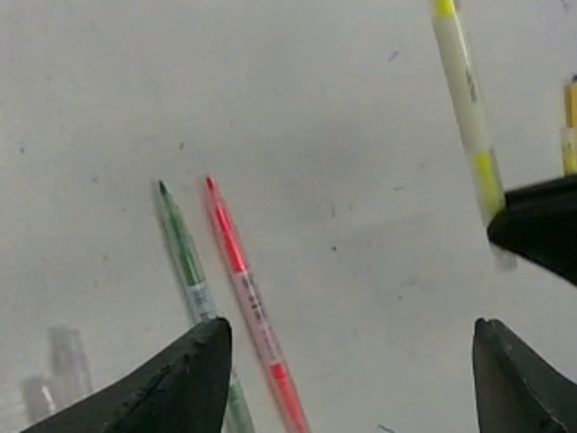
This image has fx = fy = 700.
Query: Is the gap between the camera and pixel [326, 311] smaller than 7 inches? Answer in JSON.
Result: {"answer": false}
Query: What is the Euclidean distance between pixel [412, 232] and pixel [247, 383]? (Unit: inches) Answer in JSON.
Result: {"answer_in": 6.1}
Query: distance from camera to pixel [416, 344]? (Unit: inches) Answer in JSON.
Result: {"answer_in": 16.8}
